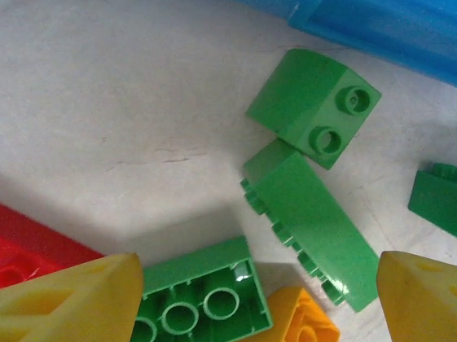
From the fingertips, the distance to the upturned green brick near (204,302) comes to 1.5 in.
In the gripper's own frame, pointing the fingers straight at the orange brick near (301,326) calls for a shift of 0.7 in right and 2.1 in down.
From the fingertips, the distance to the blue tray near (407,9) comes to 3.1 in.
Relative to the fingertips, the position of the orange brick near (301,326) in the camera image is lower.
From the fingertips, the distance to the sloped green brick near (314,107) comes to 2.1 in.
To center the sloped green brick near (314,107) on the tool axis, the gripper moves 0.7 in right and 1.5 in up.
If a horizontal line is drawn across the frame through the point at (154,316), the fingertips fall above it.
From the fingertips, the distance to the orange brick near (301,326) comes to 2.3 in.
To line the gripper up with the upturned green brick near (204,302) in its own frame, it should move 0.8 in left and 1.2 in down.
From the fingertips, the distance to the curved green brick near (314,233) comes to 1.0 in.
